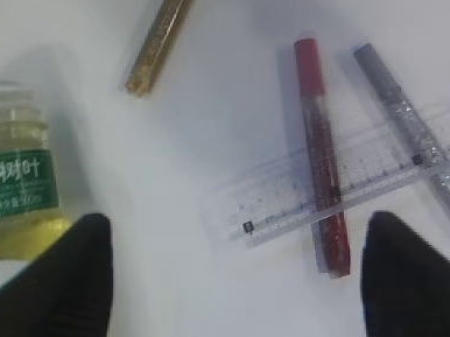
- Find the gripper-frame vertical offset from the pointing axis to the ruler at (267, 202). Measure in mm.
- 91 mm down
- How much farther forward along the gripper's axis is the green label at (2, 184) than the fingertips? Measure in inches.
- 4.7 in
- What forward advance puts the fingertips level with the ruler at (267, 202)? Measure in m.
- 0.171 m
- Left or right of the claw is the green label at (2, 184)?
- left
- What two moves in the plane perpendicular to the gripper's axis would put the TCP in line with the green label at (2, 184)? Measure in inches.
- 4.0 in to the left, 2.0 in down
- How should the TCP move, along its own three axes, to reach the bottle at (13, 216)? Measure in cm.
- 9.5 cm to the left, 6.3 cm down, 11.2 cm forward
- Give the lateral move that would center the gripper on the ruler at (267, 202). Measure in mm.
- 18 mm to the right
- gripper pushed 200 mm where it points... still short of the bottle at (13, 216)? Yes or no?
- no
